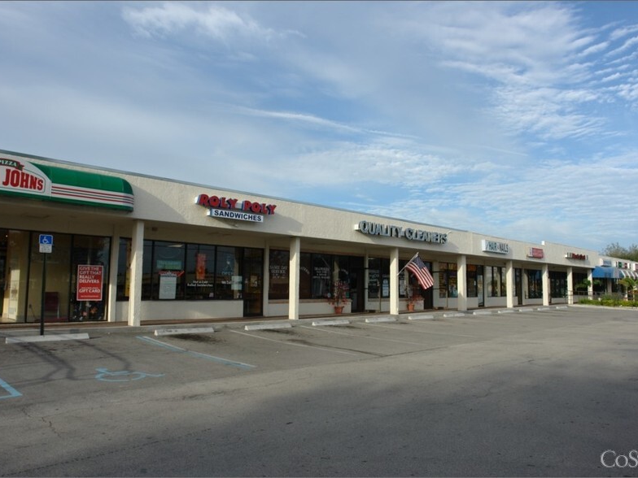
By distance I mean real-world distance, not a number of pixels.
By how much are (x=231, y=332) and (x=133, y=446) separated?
445 inches

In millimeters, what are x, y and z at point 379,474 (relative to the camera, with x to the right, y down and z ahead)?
(594, 2307, 4891)

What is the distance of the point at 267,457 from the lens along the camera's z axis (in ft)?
17.4

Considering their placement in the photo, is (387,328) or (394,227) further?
(394,227)

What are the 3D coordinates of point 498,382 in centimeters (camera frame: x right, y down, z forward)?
(338, 271, 940)

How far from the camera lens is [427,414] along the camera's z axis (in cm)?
705

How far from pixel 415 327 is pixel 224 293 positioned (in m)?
8.14

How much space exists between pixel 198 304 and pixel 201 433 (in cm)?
1385

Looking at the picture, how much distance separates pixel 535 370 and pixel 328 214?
1218 centimetres

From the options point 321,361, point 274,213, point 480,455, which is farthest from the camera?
point 274,213

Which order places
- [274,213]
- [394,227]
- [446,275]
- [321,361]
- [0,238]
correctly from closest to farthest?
[321,361]
[0,238]
[274,213]
[394,227]
[446,275]

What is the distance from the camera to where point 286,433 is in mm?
6151

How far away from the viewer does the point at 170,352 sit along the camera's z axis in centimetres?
1266

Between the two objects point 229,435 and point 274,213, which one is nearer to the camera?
point 229,435

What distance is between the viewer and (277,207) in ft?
63.9

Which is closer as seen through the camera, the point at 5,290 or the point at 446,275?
the point at 5,290

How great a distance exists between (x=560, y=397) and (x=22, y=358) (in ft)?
35.7

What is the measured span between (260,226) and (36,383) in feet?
35.0

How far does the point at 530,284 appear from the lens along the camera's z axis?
135ft

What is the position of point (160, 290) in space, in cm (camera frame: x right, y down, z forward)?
(-589, 193, 1865)

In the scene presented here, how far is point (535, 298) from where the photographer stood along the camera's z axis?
41912 millimetres

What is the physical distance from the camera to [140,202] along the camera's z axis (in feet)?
51.5

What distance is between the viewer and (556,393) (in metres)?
8.61
